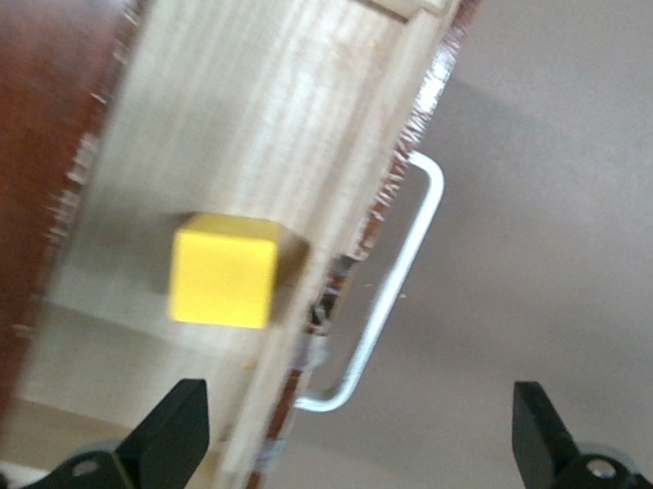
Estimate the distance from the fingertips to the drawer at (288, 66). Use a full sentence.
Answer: The distance separating the drawer at (288, 66) from the fingertips is 20.4 cm.
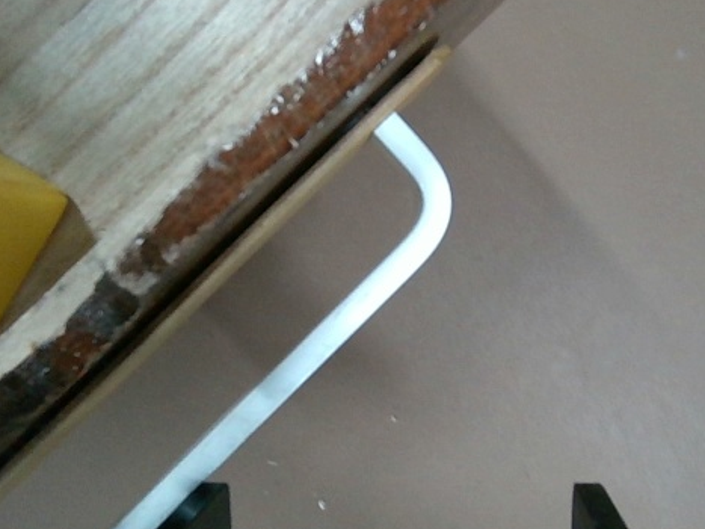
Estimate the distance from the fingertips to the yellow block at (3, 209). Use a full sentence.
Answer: The distance separating the yellow block at (3, 209) from the fingertips is 13.2 cm.
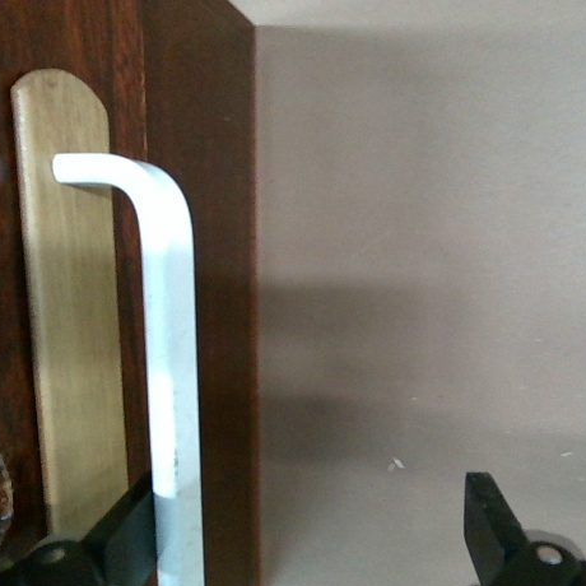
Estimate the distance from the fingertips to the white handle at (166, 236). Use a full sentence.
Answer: The distance separating the white handle at (166, 236) from the fingertips is 9.7 cm.
